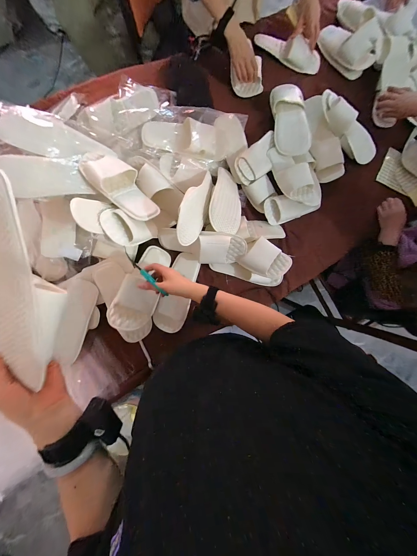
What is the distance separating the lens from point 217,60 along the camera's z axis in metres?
0.75

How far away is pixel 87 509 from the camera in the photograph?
0.29 meters

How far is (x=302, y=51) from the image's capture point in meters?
0.79

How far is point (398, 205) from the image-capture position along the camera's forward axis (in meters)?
0.71

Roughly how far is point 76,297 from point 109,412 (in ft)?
1.19

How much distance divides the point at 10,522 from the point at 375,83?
2.97 meters

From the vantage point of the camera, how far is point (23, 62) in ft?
4.83

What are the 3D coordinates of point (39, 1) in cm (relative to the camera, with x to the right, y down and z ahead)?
(-119.8, -196.1, 145.4)

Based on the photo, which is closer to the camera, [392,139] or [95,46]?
[392,139]

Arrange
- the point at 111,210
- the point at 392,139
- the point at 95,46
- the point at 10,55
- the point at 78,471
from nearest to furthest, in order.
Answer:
the point at 78,471
the point at 111,210
the point at 392,139
the point at 95,46
the point at 10,55

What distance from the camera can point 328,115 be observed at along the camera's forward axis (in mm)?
696

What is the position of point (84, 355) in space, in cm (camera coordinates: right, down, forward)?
(-36.9, 23.0, 61.1)

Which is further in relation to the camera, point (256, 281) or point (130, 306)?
point (256, 281)

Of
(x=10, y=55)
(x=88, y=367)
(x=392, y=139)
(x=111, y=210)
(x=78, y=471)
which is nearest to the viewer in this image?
(x=78, y=471)

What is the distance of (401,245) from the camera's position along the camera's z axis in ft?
2.34

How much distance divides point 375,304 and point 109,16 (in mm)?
1825

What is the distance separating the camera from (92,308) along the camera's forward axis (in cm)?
58.4

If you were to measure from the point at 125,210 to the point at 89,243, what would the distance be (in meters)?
0.16

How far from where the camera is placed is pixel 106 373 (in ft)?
2.02

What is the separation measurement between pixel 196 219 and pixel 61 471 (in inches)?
20.63

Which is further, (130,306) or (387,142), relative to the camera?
(387,142)

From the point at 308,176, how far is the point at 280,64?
1.876 feet

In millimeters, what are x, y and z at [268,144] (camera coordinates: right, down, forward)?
(211, -464, 715)
